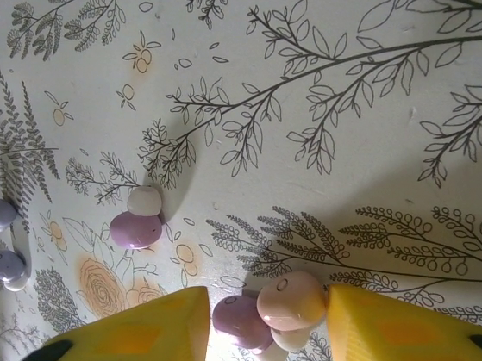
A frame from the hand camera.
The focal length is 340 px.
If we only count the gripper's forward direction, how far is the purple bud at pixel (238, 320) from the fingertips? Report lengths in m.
0.007m
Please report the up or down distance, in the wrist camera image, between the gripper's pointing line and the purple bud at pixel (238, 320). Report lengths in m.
down: 0.015m
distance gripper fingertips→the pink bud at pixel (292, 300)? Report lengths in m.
0.007m
